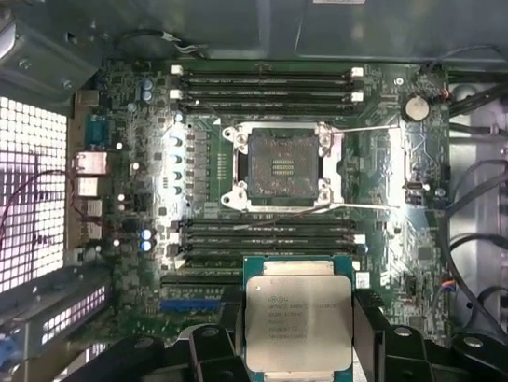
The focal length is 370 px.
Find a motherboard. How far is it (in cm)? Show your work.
Location: (237, 160)
Edge pixels: (85, 202), (447, 197)
Apparent size = sqrt((447 - 85)^2 + (202 - 197)^2) = 362 px
Real size ≈ 30.1 cm
Distance from the camera = focal length * real size / apparent size = 370 * 30.1 / 362 = 30.8 cm
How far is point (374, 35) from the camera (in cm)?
26.6
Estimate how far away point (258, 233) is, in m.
0.311
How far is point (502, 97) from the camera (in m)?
0.334
